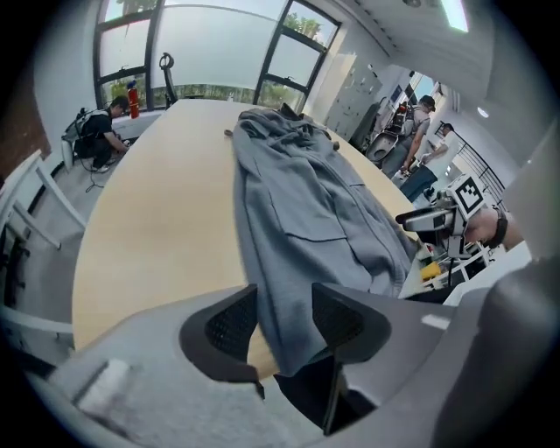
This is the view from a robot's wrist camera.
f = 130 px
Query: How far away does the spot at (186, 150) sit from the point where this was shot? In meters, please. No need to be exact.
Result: Depth: 0.21m.
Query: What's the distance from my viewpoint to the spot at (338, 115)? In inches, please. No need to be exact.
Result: The spot at (338, 115) sits about 66in away.
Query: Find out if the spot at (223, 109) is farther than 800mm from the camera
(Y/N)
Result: N
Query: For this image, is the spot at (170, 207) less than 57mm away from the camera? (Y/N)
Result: N
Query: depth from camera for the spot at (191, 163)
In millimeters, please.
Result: It's roughly 191mm from the lens.
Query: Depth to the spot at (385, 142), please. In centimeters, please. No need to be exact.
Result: I'd say 117cm.
